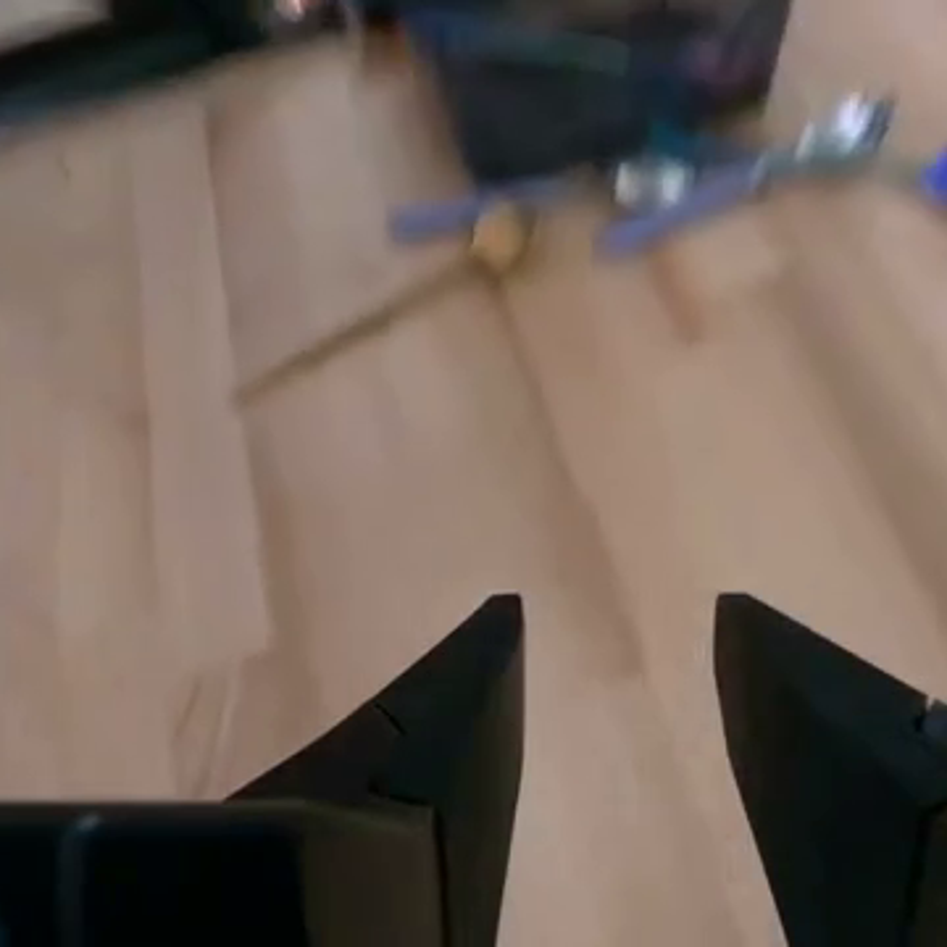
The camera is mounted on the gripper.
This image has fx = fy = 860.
What left-right shift would put the TCP in line with the lilac handle at (724, 188)? Use mm. Reply in plain English.
The left/right displacement of the lilac handle at (724, 188) relative to the tool tip is 78 mm right.
Distance from the jaw tips to the lilac handle at (724, 188) along the approach axis? Use mm. Reply in plain English.
The approach-axis offset between the TCP and the lilac handle at (724, 188) is 373 mm.
